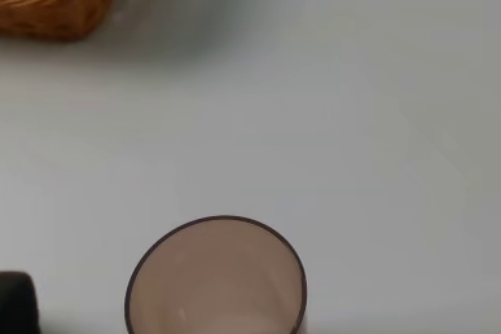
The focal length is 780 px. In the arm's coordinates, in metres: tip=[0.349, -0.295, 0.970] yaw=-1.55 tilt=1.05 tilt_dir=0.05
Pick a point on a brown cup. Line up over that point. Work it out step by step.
Brown cup: pixel (216, 293)
Where the gripper would land: below the image
Gap right in the image: about -0.058 m
Gap up in the image: about 0.092 m
Image right, in the arm's axes = (cos(yaw), sin(yaw)) = (cos(-1.55), sin(-1.55)) = (0.021, -1.000)
Image up, in the arm's axes = (-sin(yaw), cos(yaw)) = (1.000, 0.021)
Move = gap right * image right + gap up * image up = -0.058 * (0.021, -1.000) + 0.092 * (1.000, 0.021) = (0.091, 0.060) m
Goal = tip + move = (0.349, -0.295) + (0.091, 0.060) = (0.440, -0.235) m
Length of the move = sqrt(0.091^2 + 0.060^2) = 0.109 m
Lined up before the move (within 0.02 m)? 0.109 >= 0.02, so no
